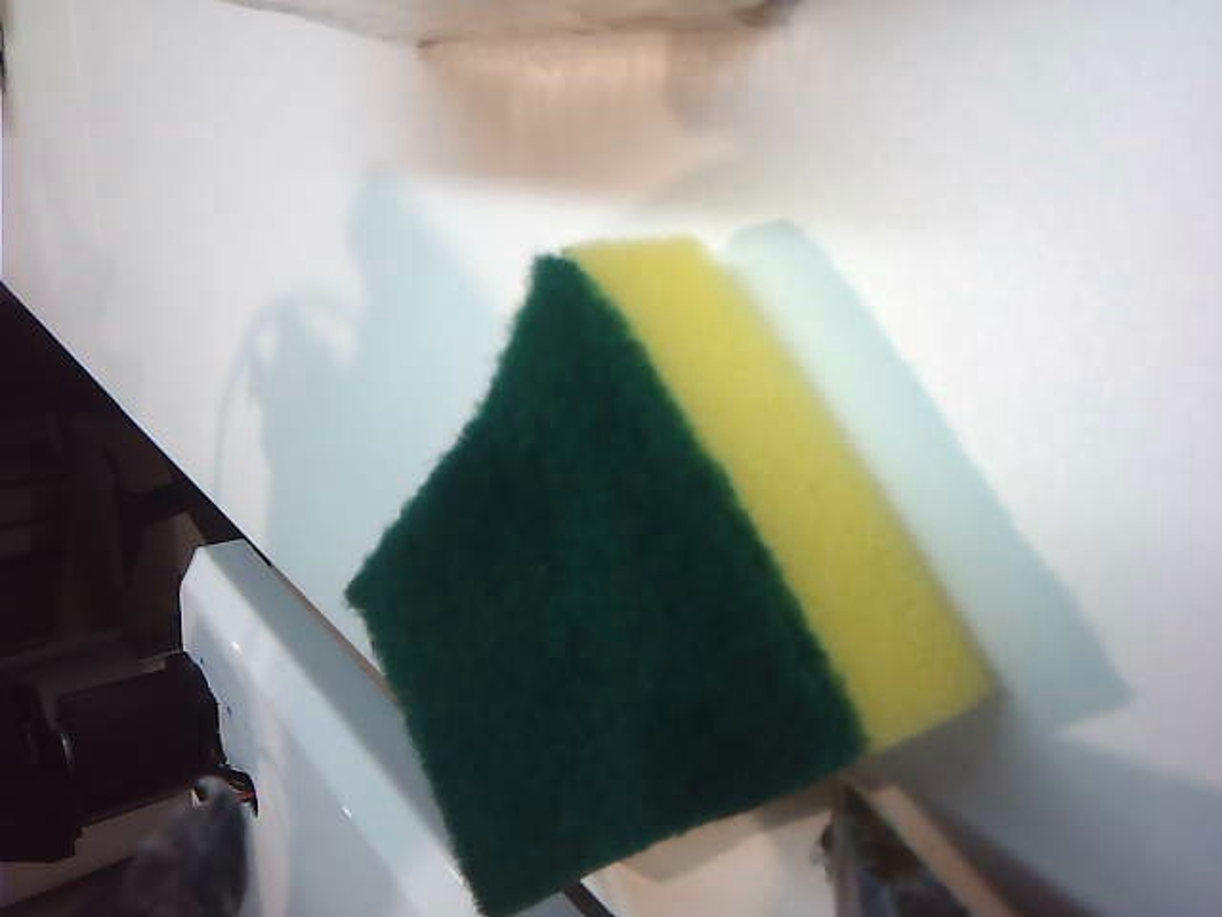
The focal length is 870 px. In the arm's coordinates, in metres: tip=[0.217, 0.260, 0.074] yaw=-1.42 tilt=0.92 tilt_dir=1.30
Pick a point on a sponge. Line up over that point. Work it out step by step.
Sponge: pixel (632, 595)
Where the gripper would land: (685, 730)
Offset right in the image ≈ -0.009 m
Offset up in the image ≈ 0.015 m
Image right, in the arm's axes = (cos(yaw), sin(yaw)) = (cos(-1.42), sin(-1.42)) = (0.150, -0.989)
Image up, in the arm's axes = (-sin(yaw), cos(yaw)) = (0.989, 0.150)
Move = offset right × image right + offset up × image up = -0.009 × (0.150, -0.989) + 0.015 × (0.989, 0.150) = (0.013, 0.011) m
Goal = tip + move = (0.217, 0.260) + (0.013, 0.011) = (0.230, 0.271) m
Length of the move = √(0.013² + 0.011²) = 0.017 m
Already lined up (within 0.02 m)? 0.017 < 0.02, so yes
